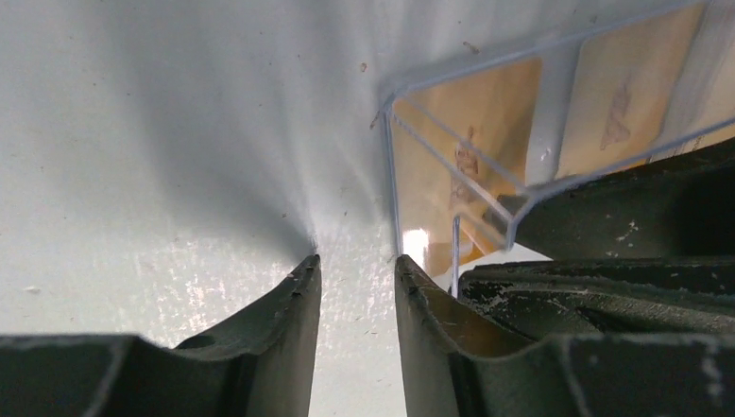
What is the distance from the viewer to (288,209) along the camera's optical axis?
13.2 centimetres

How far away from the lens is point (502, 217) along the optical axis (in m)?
0.168

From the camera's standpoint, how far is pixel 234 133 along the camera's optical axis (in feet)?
0.364

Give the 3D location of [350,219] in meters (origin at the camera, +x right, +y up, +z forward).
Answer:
(-0.006, -0.004, 0.146)

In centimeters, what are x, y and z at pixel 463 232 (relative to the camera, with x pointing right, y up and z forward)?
(4.0, -1.0, 17.2)

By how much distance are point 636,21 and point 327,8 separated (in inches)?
4.64

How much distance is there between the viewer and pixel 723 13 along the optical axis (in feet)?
0.540

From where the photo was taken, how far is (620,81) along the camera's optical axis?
0.533ft

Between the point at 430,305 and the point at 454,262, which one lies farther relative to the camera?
the point at 454,262

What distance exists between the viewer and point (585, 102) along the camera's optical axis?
0.527ft

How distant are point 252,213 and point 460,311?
0.233 feet

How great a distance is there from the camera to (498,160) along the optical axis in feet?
0.515

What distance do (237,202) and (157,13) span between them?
0.178 ft

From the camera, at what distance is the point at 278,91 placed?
0.109 metres

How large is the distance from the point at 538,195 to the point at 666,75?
8.7 centimetres

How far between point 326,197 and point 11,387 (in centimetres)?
10.8

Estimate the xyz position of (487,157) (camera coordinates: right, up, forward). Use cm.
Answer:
(4.5, 1.9, 15.4)

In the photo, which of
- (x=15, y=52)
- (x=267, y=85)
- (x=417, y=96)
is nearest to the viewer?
(x=15, y=52)

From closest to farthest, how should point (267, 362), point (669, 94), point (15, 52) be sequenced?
point (267, 362) < point (15, 52) < point (669, 94)

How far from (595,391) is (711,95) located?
22.8 cm

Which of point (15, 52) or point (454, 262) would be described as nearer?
point (15, 52)

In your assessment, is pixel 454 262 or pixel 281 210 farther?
pixel 454 262

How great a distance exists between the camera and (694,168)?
0.386 ft
